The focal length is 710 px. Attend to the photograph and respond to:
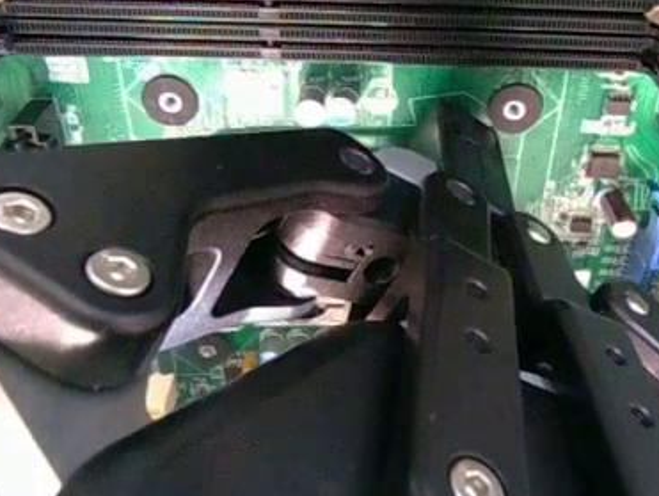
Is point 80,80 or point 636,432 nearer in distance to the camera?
point 636,432

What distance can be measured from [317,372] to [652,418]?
0.137ft

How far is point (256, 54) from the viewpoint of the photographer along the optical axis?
0.140 meters

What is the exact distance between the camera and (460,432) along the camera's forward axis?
0.230 ft

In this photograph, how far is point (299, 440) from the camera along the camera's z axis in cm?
7.3

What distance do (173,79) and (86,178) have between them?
0.070 metres

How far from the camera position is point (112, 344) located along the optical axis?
0.073 metres

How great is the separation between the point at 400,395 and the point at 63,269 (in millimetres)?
38

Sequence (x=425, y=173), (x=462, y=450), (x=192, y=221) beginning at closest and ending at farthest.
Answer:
(x=462, y=450), (x=192, y=221), (x=425, y=173)

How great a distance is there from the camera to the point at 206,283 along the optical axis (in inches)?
4.03

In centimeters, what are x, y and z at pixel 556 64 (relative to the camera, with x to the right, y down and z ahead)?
(4.6, -3.7, 13.8)

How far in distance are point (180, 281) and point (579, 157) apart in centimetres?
10.9

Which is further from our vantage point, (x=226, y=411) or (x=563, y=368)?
(x=563, y=368)

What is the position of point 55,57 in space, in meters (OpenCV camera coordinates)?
(-0.057, -0.040, 0.150)

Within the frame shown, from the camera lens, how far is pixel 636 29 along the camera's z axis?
0.428 ft

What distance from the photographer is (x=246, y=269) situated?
4.53 inches

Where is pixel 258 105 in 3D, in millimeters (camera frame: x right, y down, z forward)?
(-15, -31, 154)

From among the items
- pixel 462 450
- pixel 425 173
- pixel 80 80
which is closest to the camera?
pixel 462 450

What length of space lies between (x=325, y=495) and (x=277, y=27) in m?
0.095

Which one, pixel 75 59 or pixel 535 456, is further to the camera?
pixel 75 59

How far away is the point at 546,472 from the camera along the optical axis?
80 millimetres

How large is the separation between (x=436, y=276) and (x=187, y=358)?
0.403 feet

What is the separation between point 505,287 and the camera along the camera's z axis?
0.321ft
